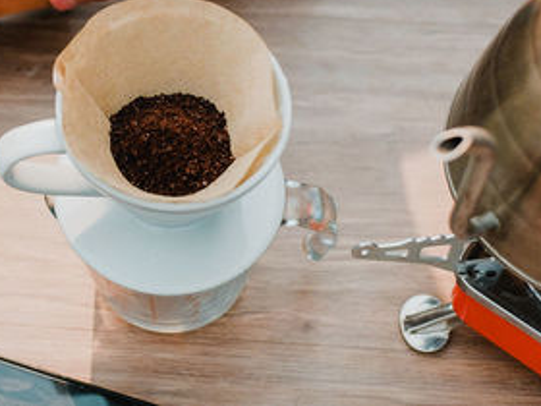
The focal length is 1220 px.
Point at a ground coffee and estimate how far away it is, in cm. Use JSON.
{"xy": [170, 144], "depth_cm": 63.9}
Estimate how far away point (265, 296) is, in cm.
74.3
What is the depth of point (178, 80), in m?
0.66
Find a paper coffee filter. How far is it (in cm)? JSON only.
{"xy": [167, 68], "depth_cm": 65.4}
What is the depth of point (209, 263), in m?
0.66
